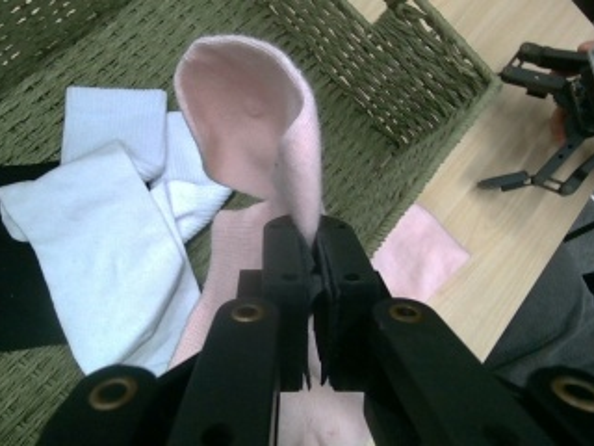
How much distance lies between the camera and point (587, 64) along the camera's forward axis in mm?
332

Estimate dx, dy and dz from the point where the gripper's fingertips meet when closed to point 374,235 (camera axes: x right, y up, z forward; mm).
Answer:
(39, 1, 101)

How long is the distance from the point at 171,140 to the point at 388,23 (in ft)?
0.560

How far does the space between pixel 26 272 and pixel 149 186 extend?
0.093 metres

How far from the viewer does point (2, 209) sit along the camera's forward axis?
24.0 centimetres

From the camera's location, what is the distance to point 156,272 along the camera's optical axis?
254mm

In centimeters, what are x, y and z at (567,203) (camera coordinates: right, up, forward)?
(26.9, 2.0, 42.3)

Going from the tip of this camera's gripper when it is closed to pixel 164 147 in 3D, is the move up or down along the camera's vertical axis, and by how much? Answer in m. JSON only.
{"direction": "up", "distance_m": 0.061}

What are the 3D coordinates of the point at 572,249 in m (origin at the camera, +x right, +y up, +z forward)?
(0.838, -0.082, 1.291)

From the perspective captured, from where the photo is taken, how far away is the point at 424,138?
0.312 m

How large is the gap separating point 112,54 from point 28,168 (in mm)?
106

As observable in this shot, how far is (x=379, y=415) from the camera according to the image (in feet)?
0.248

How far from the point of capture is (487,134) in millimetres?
406

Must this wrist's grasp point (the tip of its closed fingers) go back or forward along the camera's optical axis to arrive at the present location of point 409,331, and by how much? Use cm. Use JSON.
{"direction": "back", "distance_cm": 4.5}

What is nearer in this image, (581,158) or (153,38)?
(153,38)

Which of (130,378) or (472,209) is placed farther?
(472,209)

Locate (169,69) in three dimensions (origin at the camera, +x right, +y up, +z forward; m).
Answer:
(-0.100, 0.120, 0.308)

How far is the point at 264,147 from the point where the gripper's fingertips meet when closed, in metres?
0.049

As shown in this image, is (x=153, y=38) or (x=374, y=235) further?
(x=153, y=38)

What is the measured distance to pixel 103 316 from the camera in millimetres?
238

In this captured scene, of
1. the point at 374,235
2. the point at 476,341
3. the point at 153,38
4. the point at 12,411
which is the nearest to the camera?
the point at 374,235

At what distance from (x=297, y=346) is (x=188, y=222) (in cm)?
20.8

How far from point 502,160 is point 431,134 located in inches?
5.89

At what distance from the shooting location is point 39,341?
24.2 centimetres

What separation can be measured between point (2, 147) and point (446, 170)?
0.361 metres

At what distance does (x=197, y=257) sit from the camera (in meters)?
0.291

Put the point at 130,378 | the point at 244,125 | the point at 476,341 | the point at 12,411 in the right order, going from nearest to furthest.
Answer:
the point at 130,378 → the point at 244,125 → the point at 12,411 → the point at 476,341
